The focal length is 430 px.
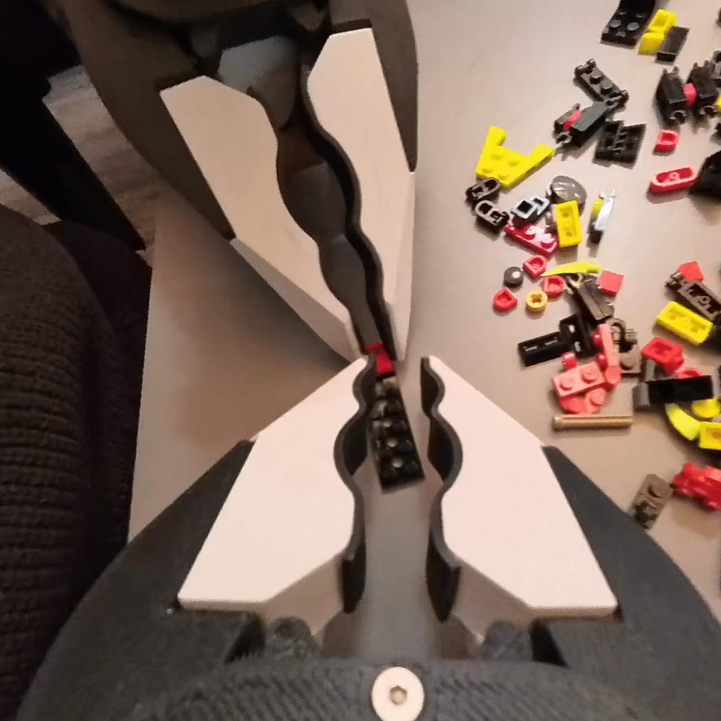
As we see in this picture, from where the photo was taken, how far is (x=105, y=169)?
1503 millimetres

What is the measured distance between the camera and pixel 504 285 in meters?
0.172

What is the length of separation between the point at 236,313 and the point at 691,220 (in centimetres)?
19.2

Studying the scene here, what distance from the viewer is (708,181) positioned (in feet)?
0.506

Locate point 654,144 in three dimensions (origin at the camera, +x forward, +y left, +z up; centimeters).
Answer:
(17.6, -12.2, 8.8)

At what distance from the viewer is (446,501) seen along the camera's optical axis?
3.03 inches

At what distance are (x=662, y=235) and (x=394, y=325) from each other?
0.109 metres

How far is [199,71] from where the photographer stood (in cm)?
13.9

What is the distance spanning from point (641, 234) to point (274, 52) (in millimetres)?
145

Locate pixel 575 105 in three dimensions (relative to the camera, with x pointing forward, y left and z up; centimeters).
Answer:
(18.9, -9.4, 10.8)

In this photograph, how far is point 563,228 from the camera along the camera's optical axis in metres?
0.166

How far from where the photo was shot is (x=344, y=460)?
0.310 ft

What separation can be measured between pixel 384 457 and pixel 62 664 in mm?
112

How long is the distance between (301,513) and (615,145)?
7.48 inches

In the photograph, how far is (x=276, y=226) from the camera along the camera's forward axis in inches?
5.61

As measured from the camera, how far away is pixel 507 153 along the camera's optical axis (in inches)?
7.56

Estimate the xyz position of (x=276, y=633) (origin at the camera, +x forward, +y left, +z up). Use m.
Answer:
(0.057, 0.011, -0.038)

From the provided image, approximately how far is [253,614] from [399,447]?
10.0cm
